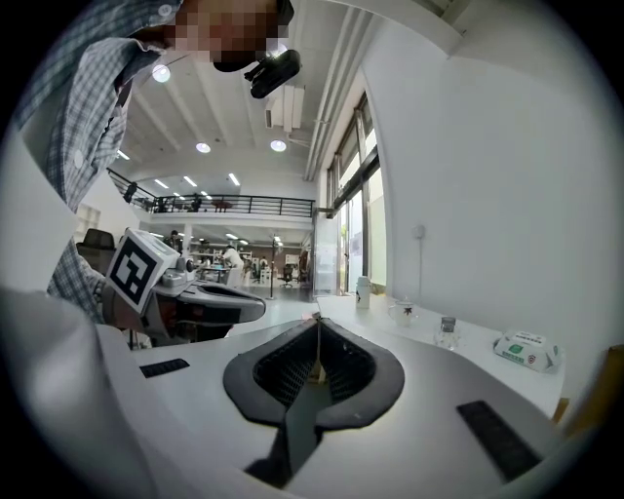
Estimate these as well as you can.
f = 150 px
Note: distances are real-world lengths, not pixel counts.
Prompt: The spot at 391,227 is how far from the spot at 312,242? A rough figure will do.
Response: Around 261 cm, point to point.

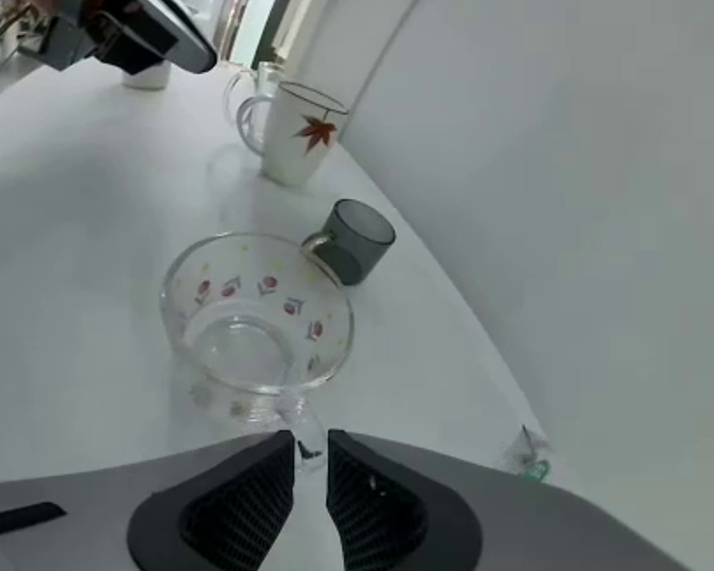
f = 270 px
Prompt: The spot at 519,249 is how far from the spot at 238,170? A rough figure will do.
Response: Around 40 cm, point to point.

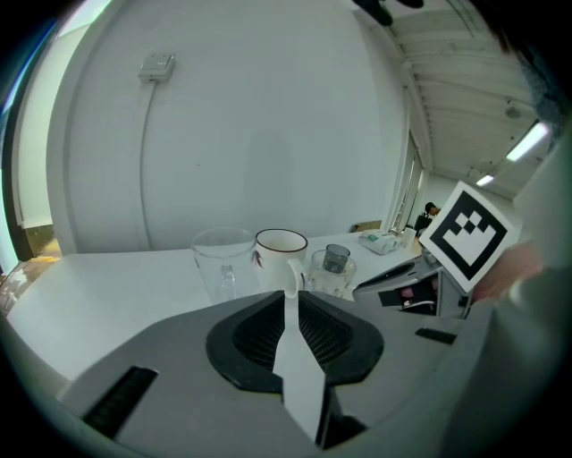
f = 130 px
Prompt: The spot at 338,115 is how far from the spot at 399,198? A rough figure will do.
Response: Around 239 cm, point to point.

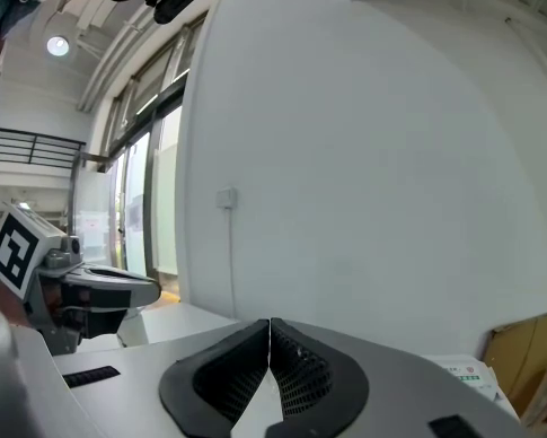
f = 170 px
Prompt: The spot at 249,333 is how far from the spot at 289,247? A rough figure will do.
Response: Around 53 cm, point to point.

